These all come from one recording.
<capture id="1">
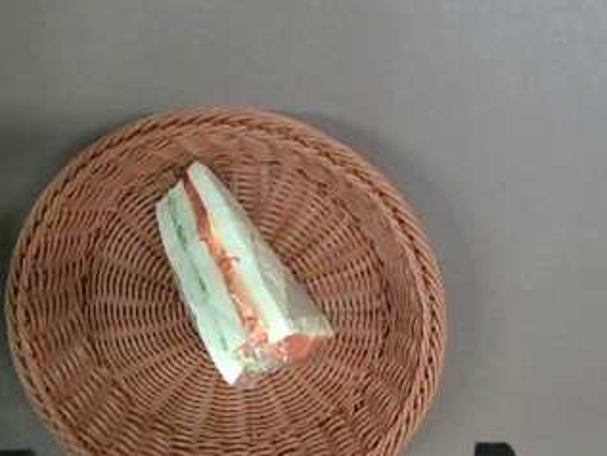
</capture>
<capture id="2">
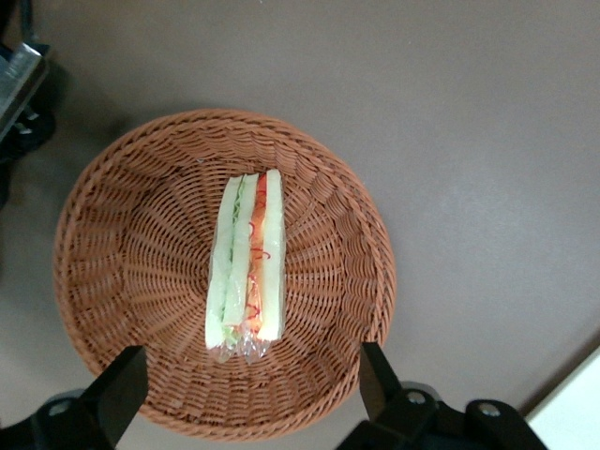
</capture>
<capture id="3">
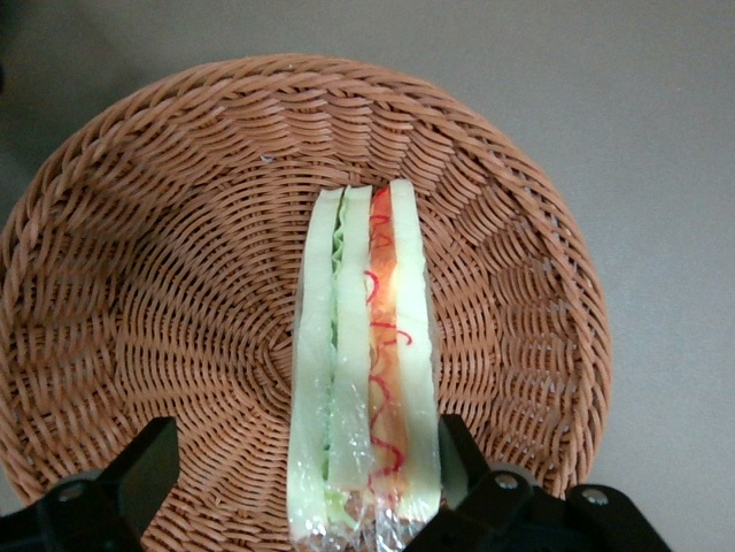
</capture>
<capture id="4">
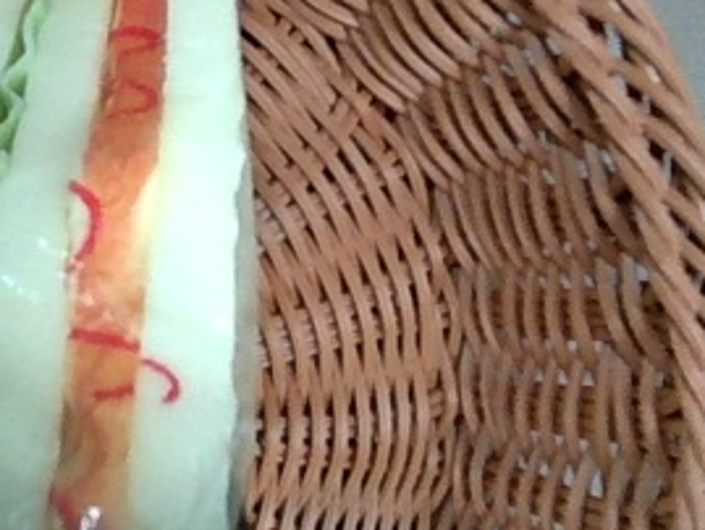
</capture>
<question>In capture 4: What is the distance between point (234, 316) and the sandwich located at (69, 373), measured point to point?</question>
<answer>2.4 centimeters</answer>
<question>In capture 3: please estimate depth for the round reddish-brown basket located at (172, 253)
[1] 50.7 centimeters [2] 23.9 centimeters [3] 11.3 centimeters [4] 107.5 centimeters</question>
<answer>2</answer>
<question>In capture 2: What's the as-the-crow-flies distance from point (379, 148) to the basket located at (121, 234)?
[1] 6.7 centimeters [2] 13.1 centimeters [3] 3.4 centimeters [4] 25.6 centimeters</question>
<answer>4</answer>
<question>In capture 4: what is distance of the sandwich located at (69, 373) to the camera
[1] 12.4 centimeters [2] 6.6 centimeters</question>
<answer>1</answer>
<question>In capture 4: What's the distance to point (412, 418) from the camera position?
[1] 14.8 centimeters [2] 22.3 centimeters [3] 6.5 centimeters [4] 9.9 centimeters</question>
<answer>2</answer>
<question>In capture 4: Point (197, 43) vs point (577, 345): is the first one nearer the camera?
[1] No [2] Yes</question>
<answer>2</answer>
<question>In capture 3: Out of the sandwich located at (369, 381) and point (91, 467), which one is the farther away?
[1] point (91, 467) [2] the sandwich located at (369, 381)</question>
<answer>1</answer>
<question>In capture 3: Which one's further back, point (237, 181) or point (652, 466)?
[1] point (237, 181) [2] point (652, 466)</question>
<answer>2</answer>
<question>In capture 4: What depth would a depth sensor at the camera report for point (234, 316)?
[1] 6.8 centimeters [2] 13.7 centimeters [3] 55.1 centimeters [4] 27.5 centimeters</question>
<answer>2</answer>
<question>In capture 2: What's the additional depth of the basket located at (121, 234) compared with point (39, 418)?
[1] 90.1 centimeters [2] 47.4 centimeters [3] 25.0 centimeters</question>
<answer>3</answer>
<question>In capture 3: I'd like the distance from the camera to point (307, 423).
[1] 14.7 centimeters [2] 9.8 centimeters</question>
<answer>1</answer>
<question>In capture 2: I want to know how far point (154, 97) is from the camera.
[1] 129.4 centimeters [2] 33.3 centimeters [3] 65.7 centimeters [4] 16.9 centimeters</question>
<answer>2</answer>
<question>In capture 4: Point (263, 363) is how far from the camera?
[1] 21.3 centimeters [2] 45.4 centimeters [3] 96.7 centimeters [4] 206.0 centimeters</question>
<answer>1</answer>
